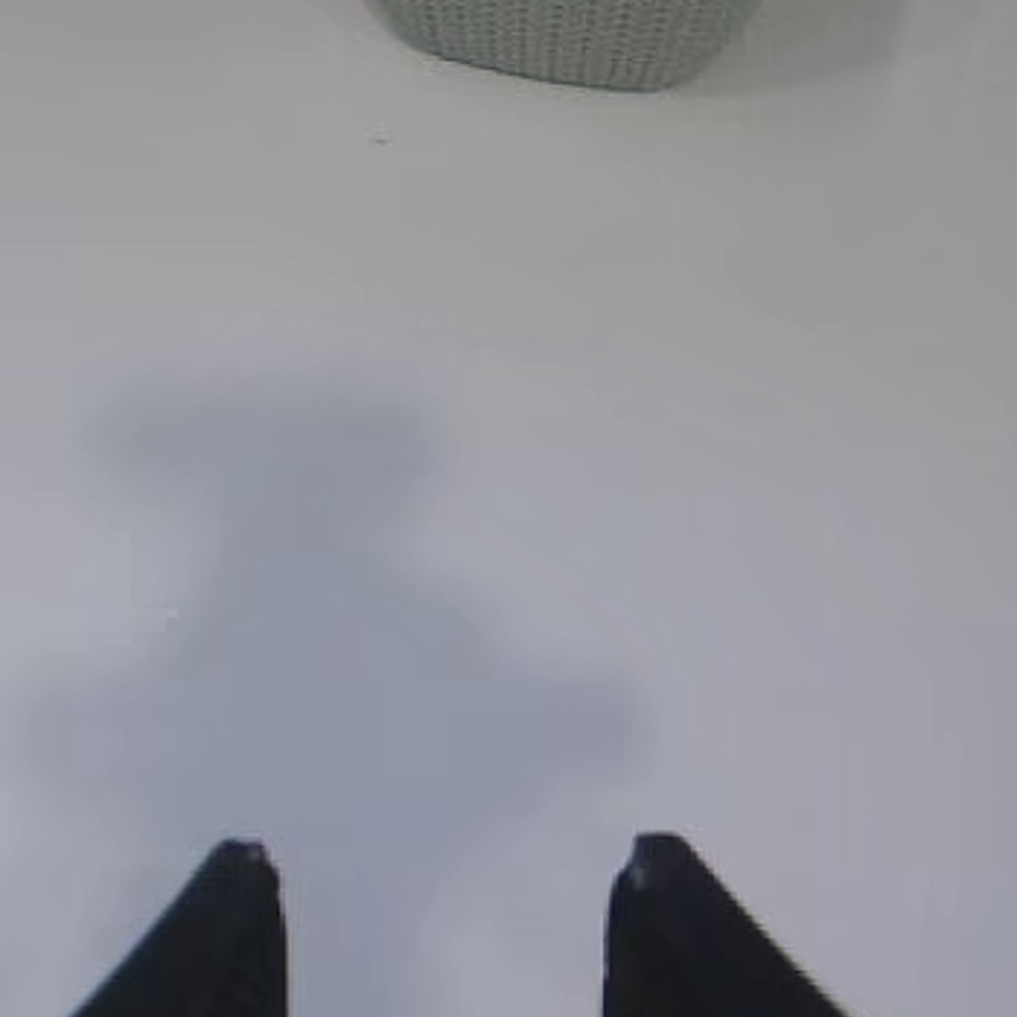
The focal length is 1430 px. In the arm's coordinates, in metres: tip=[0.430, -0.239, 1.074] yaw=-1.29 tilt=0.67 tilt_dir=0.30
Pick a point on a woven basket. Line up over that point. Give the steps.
Woven basket: at (525, 7)
Spot straight below the gripper: (434, 919)
Gap right in the picture ≈ 0.031 m
Gap up in the picture ≈ 0.276 m
Picture right, in the arm's axes = (cos(yaw), sin(yaw)) = (cos(-1.29), sin(-1.29)) = (0.277, -0.961)
Picture up, in the arm's axes = (-sin(yaw), cos(yaw)) = (0.961, 0.277)
Move = gap right * picture right + gap up * picture up = 0.031 * (0.277, -0.961) + 0.276 * (0.961, 0.277) = (0.274, 0.047) m
New position = tip + move = (0.430, -0.239) + (0.274, 0.047) = (0.704, -0.192) m
Length of the move = sqrt(0.274^2 + 0.047^2) = 0.278 m
Already lined up (within 0.02 m)? 0.278 >= 0.02, so no
